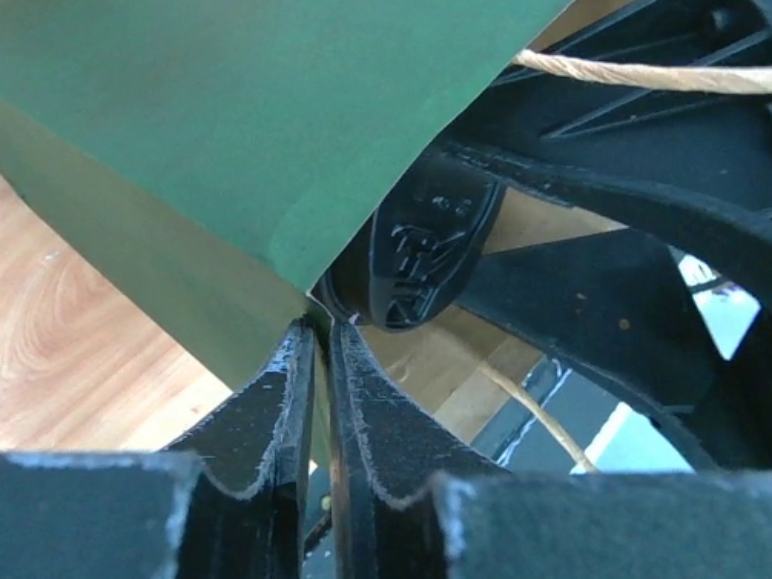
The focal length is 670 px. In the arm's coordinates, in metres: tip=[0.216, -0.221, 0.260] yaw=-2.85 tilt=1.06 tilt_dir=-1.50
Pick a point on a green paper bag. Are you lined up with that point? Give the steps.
Green paper bag: pixel (204, 57)
Going straight down, the gripper lands at: (161, 331)
Error right in the image ≈ -0.024 m (as if seen from straight overhead; perspective puts the point's pixel right of the landing spot)
Error up in the image ≈ 0.071 m
Image right, in the arm's axes = (cos(yaw), sin(yaw)) = (cos(-2.85), sin(-2.85)) = (-0.958, -0.287)
Image up, in the arm's axes = (-sin(yaw), cos(yaw)) = (0.287, -0.958)
Move = error right × image right + error up × image up = -0.024 × (-0.958, -0.287) + 0.071 × (0.287, -0.958) = (0.043, -0.061) m
Goal = tip + move = (0.216, -0.221) + (0.043, -0.061) = (0.259, -0.282) m
Distance to move = √(0.043² + (-0.061)²) = 0.075 m
Lined up (within 0.02 m)? 0.075 ≥ 0.02, so no
